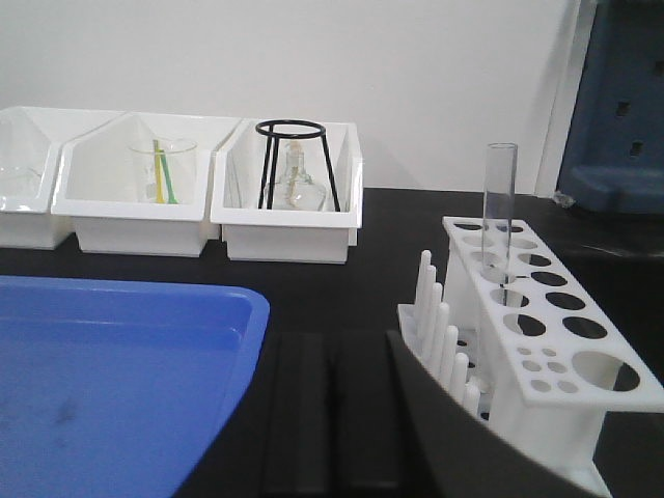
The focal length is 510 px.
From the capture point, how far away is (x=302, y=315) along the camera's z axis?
0.457m

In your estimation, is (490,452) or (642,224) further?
(642,224)

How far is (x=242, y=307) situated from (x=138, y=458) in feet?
0.458

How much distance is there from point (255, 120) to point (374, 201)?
199 mm

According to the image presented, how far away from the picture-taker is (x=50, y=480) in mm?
291

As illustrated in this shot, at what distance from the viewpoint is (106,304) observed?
1.401ft

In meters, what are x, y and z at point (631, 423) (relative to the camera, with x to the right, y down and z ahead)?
(0.199, 0.126, 0.348)

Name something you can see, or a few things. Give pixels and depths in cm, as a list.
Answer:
- rack [540, 343]: 26.8 cm
- blue tray [105, 375]: 37.5 cm

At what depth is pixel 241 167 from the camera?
0.591 meters

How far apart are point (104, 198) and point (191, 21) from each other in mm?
288

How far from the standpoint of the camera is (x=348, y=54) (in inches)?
28.24

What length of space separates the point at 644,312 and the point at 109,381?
553 mm

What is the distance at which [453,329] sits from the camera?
1.045ft

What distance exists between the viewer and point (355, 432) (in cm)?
8.0

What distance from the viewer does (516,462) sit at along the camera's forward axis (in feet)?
0.221

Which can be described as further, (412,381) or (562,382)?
(562,382)

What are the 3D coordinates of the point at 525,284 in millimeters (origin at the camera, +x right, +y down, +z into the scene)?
(120, 31, 325)

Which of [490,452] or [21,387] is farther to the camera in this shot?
[21,387]
